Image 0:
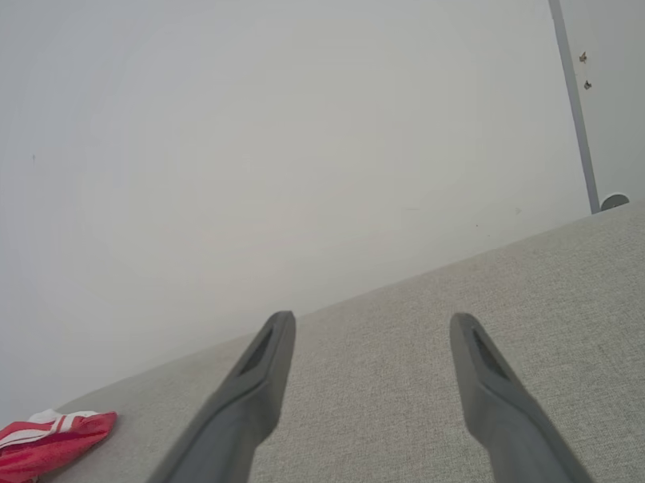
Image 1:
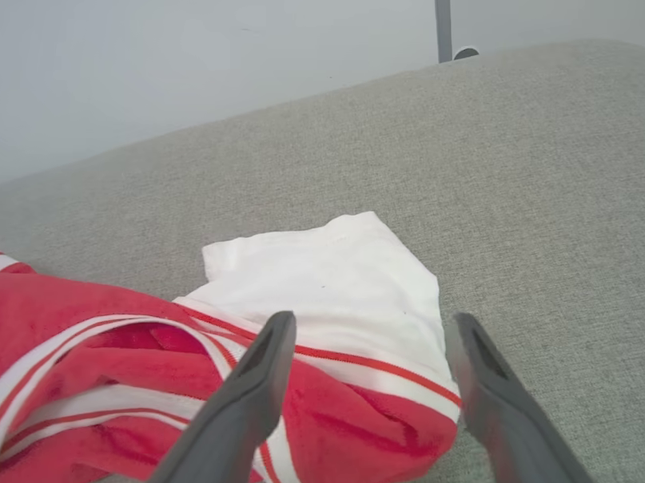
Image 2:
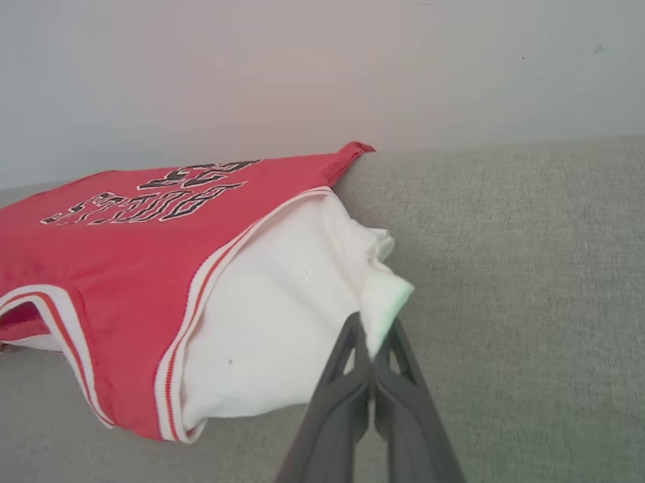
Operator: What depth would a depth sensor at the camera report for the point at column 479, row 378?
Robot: 0.174m
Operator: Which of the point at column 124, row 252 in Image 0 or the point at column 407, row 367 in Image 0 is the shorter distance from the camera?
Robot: the point at column 407, row 367 in Image 0
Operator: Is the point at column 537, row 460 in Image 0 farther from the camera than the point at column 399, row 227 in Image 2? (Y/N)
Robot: N
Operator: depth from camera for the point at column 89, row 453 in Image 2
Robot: 0.224m
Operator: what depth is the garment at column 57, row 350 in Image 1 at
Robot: 0.171m
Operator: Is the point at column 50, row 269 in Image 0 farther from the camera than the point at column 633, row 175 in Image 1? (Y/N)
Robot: Y
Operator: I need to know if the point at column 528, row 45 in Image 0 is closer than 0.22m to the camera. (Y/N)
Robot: N
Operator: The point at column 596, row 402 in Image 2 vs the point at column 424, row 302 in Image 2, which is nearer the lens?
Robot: the point at column 596, row 402 in Image 2
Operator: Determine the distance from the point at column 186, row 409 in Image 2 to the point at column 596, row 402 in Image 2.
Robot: 0.173m
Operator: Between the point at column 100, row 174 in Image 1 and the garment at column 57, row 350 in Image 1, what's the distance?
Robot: 0.245m
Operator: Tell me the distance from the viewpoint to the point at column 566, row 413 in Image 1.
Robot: 0.150m
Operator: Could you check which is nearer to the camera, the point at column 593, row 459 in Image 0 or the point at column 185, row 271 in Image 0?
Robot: the point at column 593, row 459 in Image 0
